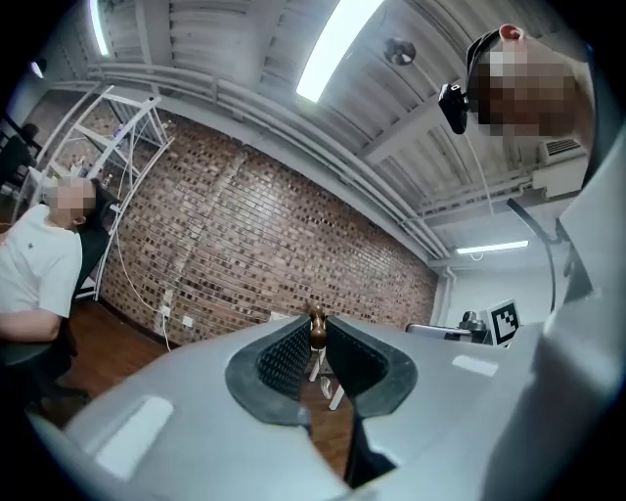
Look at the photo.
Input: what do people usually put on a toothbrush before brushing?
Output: a bit of toothpaste
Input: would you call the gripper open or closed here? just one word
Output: closed
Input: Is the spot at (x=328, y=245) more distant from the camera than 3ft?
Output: yes
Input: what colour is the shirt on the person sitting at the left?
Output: the shirt is white.
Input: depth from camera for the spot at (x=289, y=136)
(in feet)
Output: about 4.7ft
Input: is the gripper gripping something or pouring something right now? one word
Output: gripping
